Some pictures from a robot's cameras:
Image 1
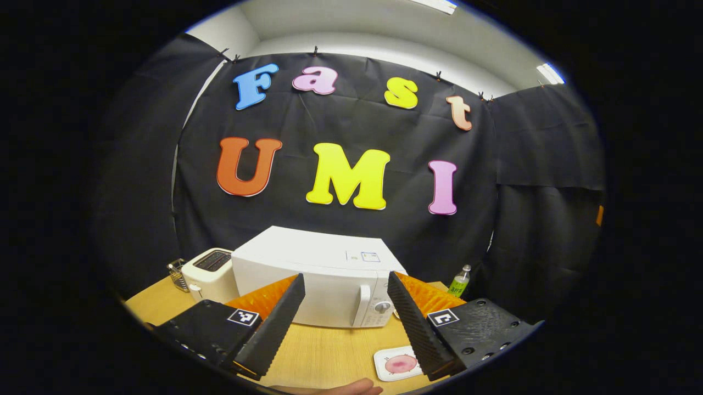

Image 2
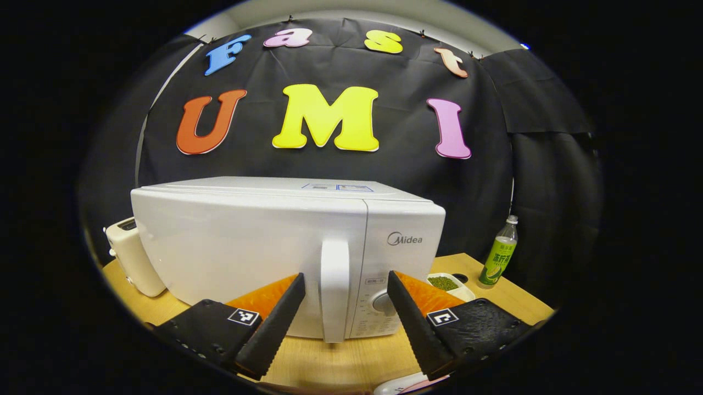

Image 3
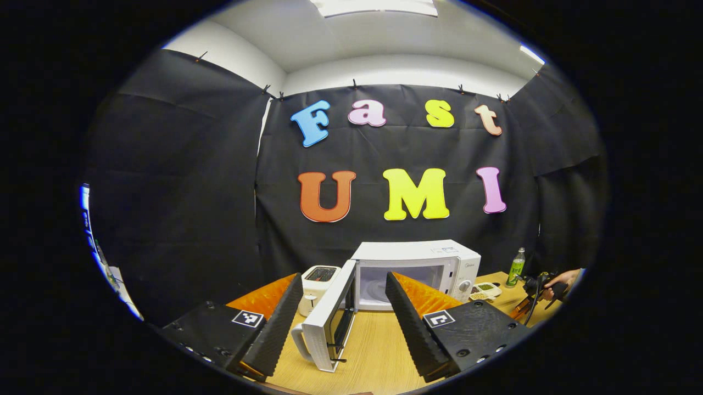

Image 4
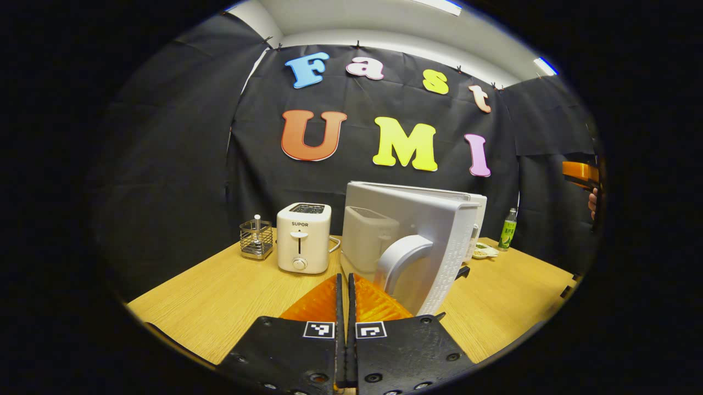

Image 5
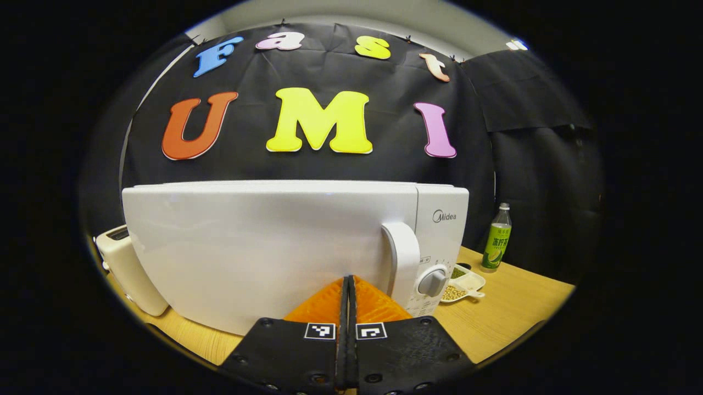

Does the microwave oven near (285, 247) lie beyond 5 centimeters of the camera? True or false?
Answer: true
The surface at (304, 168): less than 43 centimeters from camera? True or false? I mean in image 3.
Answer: false
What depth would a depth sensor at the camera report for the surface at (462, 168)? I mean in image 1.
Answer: about 75.9 centimeters
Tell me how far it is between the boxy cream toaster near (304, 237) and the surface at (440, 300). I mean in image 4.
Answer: about 28.0 centimeters
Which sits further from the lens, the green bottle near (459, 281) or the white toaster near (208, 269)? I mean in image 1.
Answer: the green bottle
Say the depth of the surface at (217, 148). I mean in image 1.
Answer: about 60.4 centimeters
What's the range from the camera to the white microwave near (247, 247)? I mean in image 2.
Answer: about 12.0 centimeters
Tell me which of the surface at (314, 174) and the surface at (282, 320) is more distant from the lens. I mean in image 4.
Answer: the surface at (314, 174)
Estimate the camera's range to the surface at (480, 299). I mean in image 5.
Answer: about 22.4 centimeters
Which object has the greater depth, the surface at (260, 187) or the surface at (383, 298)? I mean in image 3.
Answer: the surface at (260, 187)
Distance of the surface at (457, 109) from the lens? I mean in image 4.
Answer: about 77.8 centimeters
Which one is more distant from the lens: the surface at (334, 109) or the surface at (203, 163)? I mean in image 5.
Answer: the surface at (334, 109)
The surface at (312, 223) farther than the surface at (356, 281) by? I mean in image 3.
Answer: about 42.0 centimeters
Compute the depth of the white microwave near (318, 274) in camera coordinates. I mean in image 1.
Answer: about 31.8 centimeters
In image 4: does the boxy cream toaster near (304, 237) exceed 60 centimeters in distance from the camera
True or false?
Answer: false
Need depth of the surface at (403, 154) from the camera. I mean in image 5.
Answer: about 56.2 centimeters
